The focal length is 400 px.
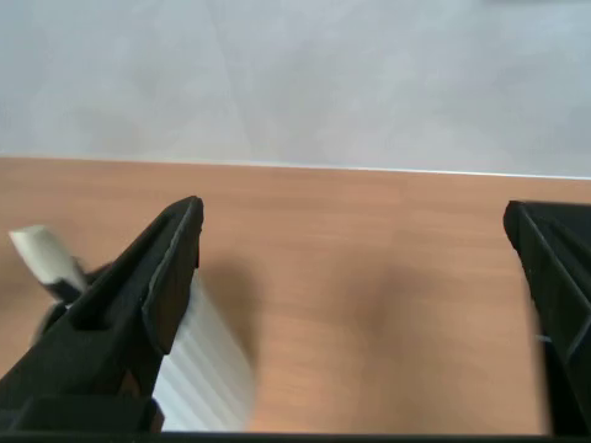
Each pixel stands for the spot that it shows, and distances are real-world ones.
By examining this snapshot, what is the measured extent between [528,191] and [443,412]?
439mm

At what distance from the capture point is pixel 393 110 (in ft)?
2.277

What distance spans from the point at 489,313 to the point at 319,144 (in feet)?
1.458

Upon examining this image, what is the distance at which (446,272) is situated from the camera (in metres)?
0.583

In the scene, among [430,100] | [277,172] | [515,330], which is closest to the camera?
[515,330]

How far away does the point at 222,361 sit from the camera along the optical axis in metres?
0.418

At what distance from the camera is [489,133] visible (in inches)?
26.24

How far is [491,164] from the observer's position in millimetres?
707

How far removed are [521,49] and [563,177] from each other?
0.260 metres

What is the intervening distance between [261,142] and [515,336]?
1.935ft

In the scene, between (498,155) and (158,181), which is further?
(158,181)

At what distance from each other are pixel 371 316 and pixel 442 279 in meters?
0.122

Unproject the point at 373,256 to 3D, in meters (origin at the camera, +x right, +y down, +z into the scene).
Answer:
(0.125, 0.056, 0.632)

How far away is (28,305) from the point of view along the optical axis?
2.303ft

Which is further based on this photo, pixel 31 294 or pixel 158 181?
pixel 158 181

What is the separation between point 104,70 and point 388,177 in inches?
24.10

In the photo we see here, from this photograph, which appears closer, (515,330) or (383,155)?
(515,330)

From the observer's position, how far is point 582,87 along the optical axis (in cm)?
56.9

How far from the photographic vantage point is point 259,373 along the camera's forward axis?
0.518 m

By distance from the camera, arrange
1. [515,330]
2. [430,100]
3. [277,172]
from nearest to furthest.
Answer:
[515,330] < [430,100] < [277,172]

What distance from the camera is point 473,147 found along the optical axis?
0.695 meters

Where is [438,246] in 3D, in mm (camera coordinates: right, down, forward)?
(229, 40, 624)

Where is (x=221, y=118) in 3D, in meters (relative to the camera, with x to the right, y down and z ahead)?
(-0.150, -0.210, 0.835)
